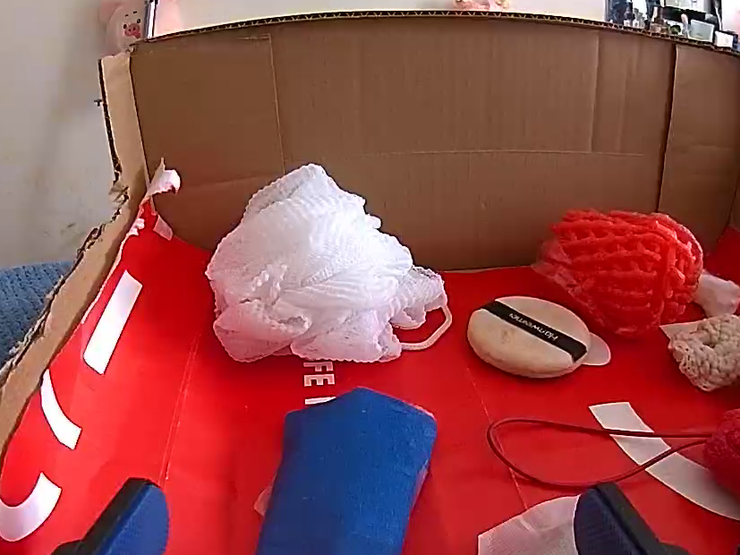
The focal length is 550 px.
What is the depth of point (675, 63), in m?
0.242
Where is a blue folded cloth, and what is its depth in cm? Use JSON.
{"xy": [347, 490], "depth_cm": 15.9}
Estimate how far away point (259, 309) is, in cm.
20.2
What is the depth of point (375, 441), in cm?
17.7
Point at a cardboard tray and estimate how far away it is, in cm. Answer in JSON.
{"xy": [446, 123], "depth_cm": 25.5}
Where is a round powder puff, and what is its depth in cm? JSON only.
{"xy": [531, 338], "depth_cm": 22.7}
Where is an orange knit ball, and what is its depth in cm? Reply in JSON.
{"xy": [625, 271], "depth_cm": 22.5}
